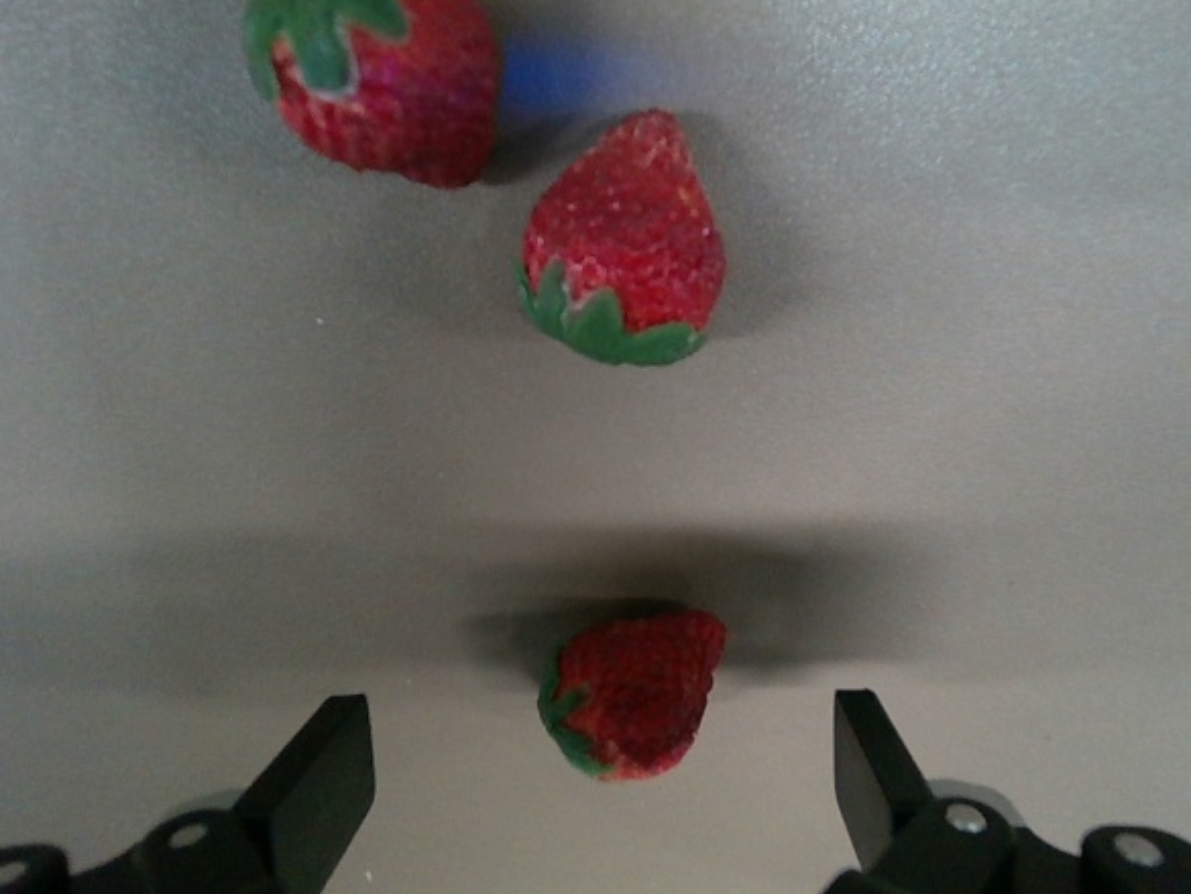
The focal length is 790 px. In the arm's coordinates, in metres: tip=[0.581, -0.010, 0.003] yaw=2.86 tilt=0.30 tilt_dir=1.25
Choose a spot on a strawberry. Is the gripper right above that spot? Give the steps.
Strawberry: at (373, 51)
Spot straight below the gripper: (604, 709)
Offset right in the picture ≈ -0.023 m
Offset up in the picture ≈ 0.125 m
Picture right, in the arm's axes = (cos(yaw), sin(yaw)) = (cos(2.86), sin(2.86)) = (-0.961, 0.278)
Picture up, in the arm's axes = (-sin(yaw), cos(yaw)) = (-0.278, -0.961)
Move = offset right × picture right + offset up × picture up = -0.023 × (-0.961, 0.278) + 0.125 × (-0.278, -0.961) = (-0.013, -0.127) m
New position = tip + move = (0.581, -0.010) + (-0.013, -0.127) = (0.568, -0.137) m
Length of the move = √((-0.013)² + (-0.127)²) = 0.128 m
Lined up (within 0.02 m)? 0.128 ≥ 0.02, so no
